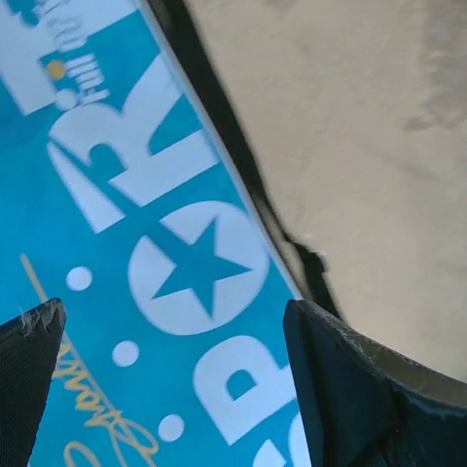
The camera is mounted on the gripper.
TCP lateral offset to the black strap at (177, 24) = Left by 1.3 centimeters.
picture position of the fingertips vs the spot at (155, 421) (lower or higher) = Higher.
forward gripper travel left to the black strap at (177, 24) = 24.0 centimeters.
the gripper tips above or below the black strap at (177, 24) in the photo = Below.
